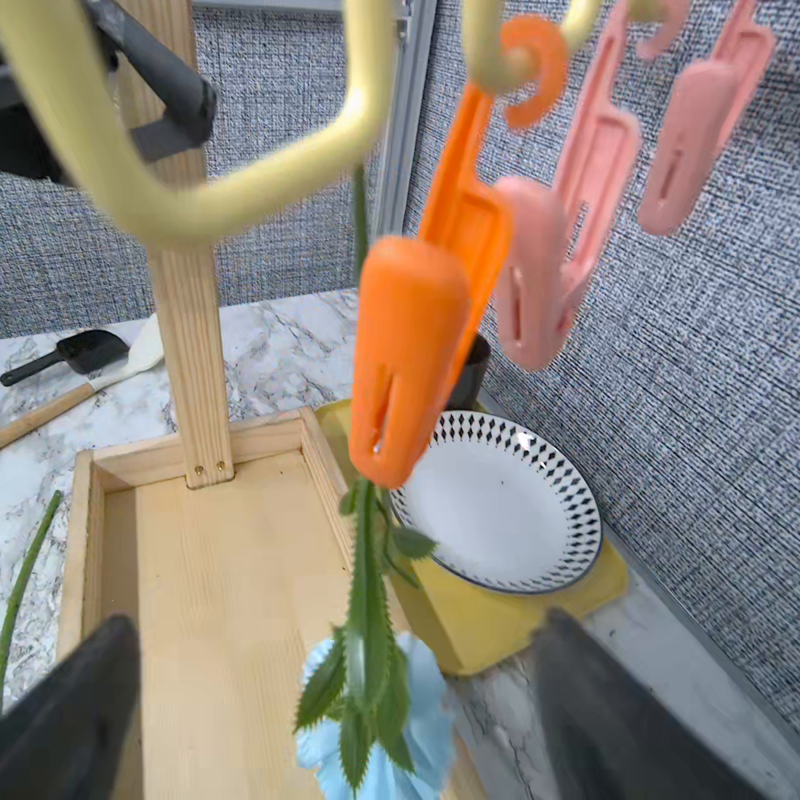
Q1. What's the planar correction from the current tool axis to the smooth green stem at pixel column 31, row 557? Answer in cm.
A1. 27.7 left / 22.1 down

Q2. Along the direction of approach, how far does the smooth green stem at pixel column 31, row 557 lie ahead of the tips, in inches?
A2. 9.3

